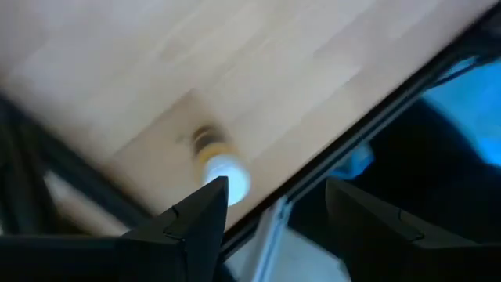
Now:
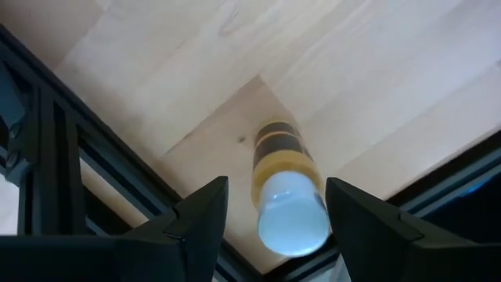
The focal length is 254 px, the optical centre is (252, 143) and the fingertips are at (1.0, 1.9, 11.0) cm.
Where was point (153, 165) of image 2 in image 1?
[100, 167]
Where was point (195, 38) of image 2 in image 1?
[140, 61]
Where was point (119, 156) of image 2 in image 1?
[70, 161]
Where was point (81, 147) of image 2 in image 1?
[40, 158]
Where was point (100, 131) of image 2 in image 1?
[53, 142]
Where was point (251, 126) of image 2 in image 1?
[187, 129]
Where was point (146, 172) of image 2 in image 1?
[96, 173]
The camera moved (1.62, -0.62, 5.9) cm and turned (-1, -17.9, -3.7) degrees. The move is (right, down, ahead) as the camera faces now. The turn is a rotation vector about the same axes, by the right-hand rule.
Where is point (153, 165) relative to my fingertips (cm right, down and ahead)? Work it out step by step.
Match in image 1: (100, 167)
Lens distortion: small
Corrected for the turn = (100, 167) rotated by (1, 17.9, 3.7) degrees = (193, 154)
Parallax in x = 193 - 153 = 40 px
Pixels from centre = 193 - 252 = -59 px
Depth = (focal length × move right - pixels from centre × move ahead) / parallax = (254 × 1.62 - (-59) × 5.9) / 40 = (411.48 - (-348.1)) / 40 = 759.58 / 40 = 19.0 cm
Right of the camera = (x - centre x) × depth / focal length = (153 - 252) × 19.0 / 254 = -7.4 cm
Down from the camera = (y - centre y) × depth / focal length = (165 - 143) × 19.0 / 254 = 1.6 cm
From the fingertips = (right, down, depth) - fingertips = (-7.4, 1.6, 19.0) - (1.0, 1.9, 11.0) = (-8.4, -0.3, 8.0) cm
Would the fingertips close on that exact spot? no
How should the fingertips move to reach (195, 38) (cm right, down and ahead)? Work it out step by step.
Match in image 1: (140, 61)
Lens distortion: small
Corrected for the turn = (140, 61) rotated by (1, 17.9, 3.7) degrees = (230, 59)
Parallax in x = 230 - 195 = 35 px
Pixels from centre = 230 - 252 = -22 px
Depth = (focal length × move right - pixels from centre × move ahead) / parallax = (254 × 1.62 - (-22) × 5.9) / 35 = (411.48 - (-129.8)) / 35 = 541.28 / 35 = 15.5 cm
Right of the camera = (x - centre x) × depth / focal length = (195 - 252) × 15.5 / 254 = -3.5 cm
Down from the camera = (y - centre y) × depth / focal length = (38 - 143) × 15.5 / 254 = -6.4 cm
From the fingertips = (right, down, depth) - fingertips = (-3.5, -6.4, 15.5) - (1.0, 1.9, 11.0) = (-4.5, -8.3, 4.5) cm
Would the fingertips close on that exact spot? no
